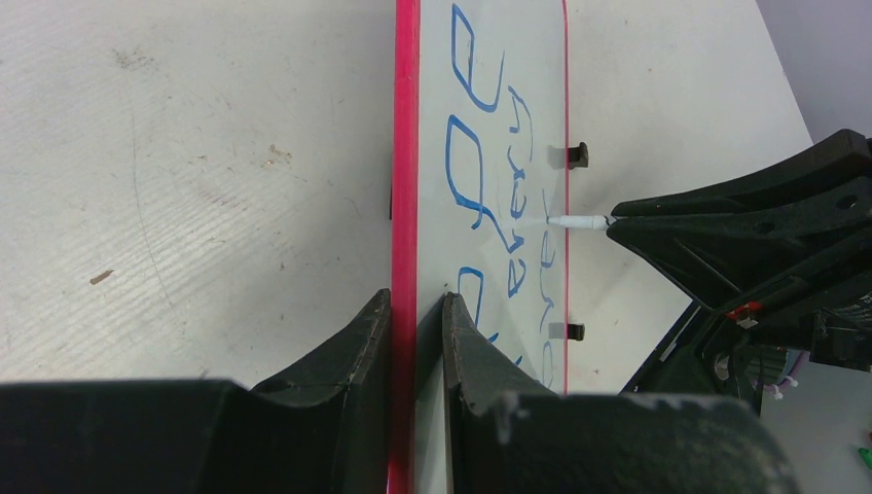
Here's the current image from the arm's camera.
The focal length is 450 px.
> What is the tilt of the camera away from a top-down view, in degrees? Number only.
26
